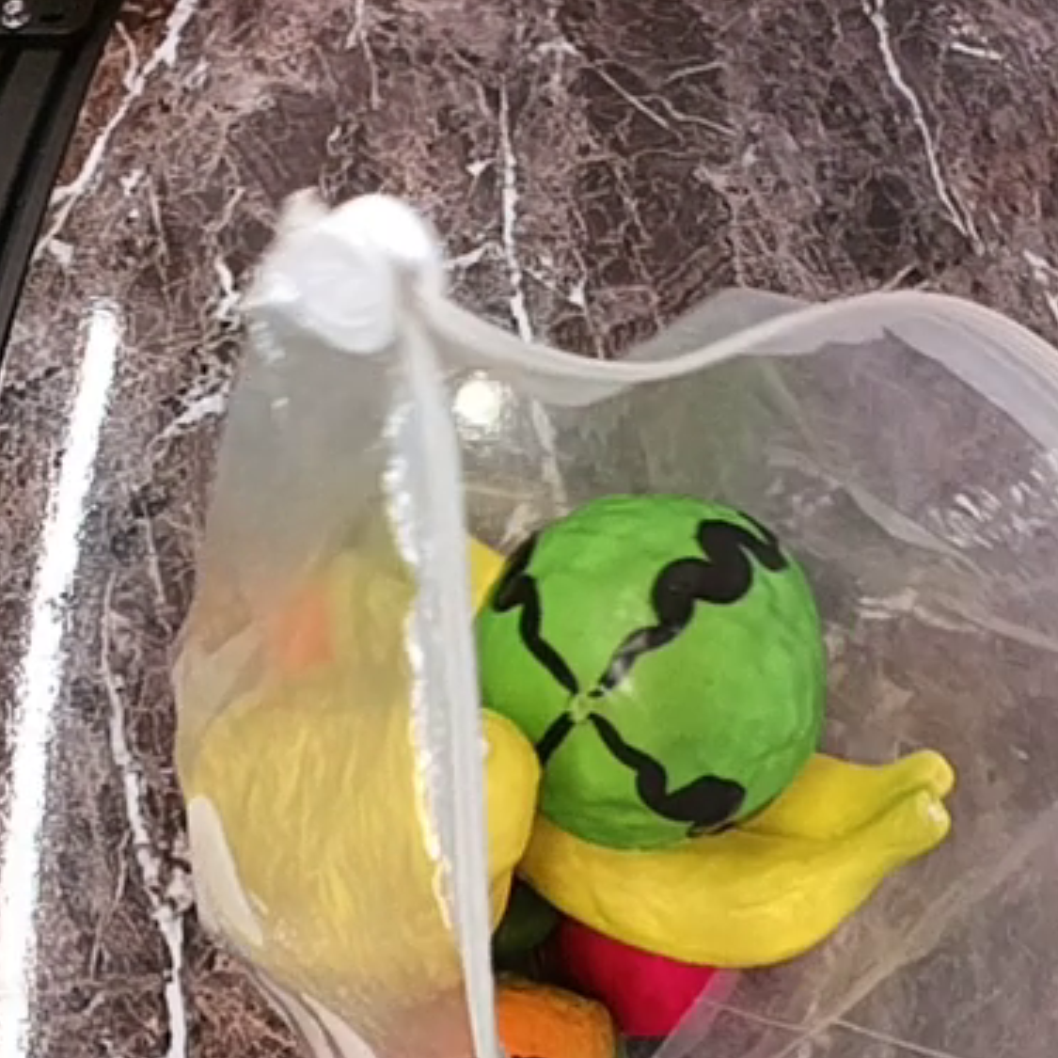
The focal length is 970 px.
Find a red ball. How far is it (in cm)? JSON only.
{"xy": [650, 988], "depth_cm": 23.7}
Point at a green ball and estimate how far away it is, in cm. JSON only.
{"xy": [650, 636], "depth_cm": 17.5}
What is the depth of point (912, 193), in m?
0.42
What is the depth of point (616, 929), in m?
0.22
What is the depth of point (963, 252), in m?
0.42
